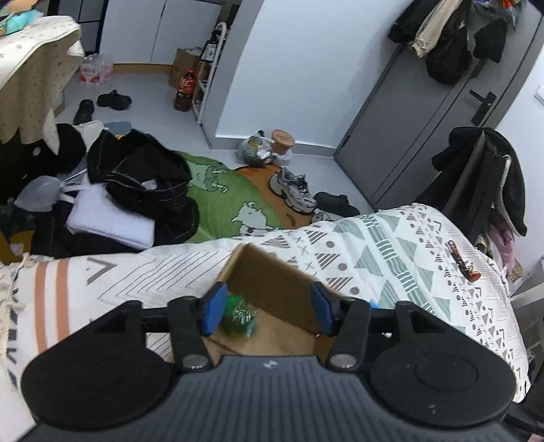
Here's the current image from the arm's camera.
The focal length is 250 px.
How far away from the viewer does pixel x=249, y=335 sit?
a. 28.1 cm b. 40.6 cm
Answer: a
How far away from the viewer does pixel x=434, y=170 sit?
a. 183.3 cm b. 112.8 cm
Answer: b
How far away from the viewer does pixel x=355, y=257 sit?
a. 43.8 cm b. 26.8 cm c. 71.5 cm
Answer: a
How far away from the viewer does pixel x=91, y=78 sit?
a. 127.3 cm b. 368.0 cm c. 216.5 cm d. 74.9 cm
Answer: a
How far away from the viewer does pixel x=331, y=55 sit?
a. 107.4 cm b. 74.0 cm c. 51.0 cm d. 155.8 cm
Answer: a
How far away from the viewer does pixel x=279, y=198 sit?
a. 61.7 cm b. 117.5 cm c. 32.4 cm
Answer: b
What is the depth value of pixel x=237, y=222?
a. 169.5 cm b. 288.1 cm c. 58.7 cm d. 99.7 cm
Answer: d
